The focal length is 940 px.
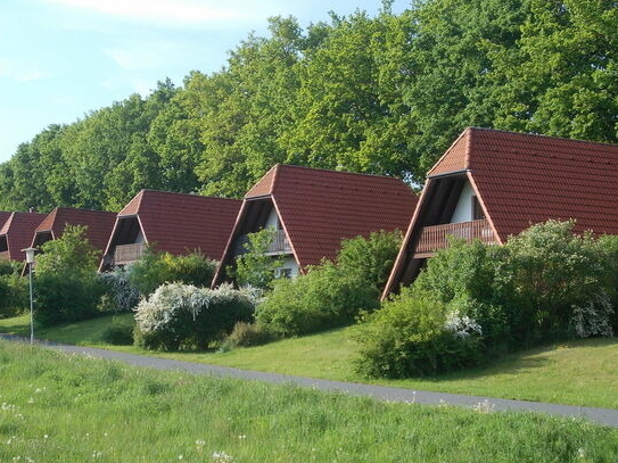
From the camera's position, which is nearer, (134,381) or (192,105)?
(134,381)

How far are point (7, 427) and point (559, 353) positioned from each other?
555 inches

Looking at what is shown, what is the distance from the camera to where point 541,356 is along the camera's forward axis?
22.5m

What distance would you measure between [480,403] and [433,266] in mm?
10474

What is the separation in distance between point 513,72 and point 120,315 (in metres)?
20.9

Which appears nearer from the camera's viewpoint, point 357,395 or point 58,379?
point 357,395

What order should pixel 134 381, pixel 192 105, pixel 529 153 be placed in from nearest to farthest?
pixel 134 381
pixel 529 153
pixel 192 105

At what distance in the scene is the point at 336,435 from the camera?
1222cm

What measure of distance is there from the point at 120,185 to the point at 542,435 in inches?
2675

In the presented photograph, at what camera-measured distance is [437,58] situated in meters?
44.7

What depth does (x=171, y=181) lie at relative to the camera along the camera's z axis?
72.0m

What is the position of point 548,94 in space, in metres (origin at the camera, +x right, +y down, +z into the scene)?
(9.57, -5.47, 37.76)

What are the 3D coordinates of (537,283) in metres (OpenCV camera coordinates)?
(6.11, 1.40, 25.17)

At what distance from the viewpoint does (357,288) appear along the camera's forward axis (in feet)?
106

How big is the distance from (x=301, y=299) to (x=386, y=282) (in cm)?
418

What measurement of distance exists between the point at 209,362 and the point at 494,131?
12638 millimetres

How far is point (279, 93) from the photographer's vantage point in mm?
56733

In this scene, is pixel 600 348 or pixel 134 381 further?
pixel 600 348

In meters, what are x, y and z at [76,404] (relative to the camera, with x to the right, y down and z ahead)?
(-3.85, 2.87, 15.48)

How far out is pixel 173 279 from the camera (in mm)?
41437

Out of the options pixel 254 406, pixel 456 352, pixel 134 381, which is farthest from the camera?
pixel 456 352

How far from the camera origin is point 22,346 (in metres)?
24.4

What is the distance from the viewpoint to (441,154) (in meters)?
44.6
